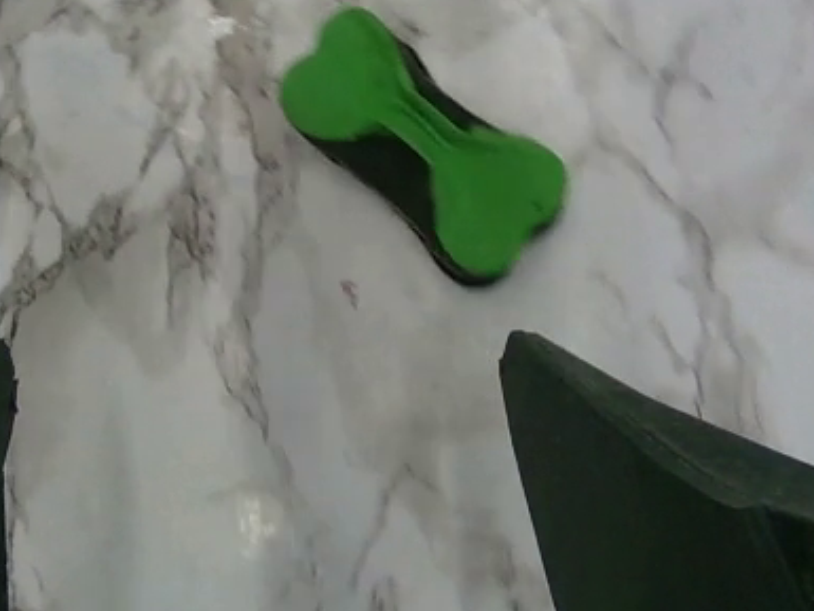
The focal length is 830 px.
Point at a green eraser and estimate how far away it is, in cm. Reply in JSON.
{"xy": [478, 189], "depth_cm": 19.9}
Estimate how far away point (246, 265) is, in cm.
23.4
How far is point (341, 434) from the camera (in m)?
0.229
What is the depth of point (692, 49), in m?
0.210
